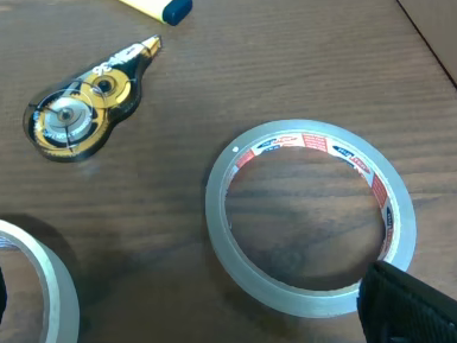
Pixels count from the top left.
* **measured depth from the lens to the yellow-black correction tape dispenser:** 0.22 meters.
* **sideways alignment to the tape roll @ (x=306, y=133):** 0.07 meters right.
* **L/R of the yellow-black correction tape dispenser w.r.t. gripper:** Left.
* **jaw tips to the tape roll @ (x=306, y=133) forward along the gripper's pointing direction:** 0.11 meters.
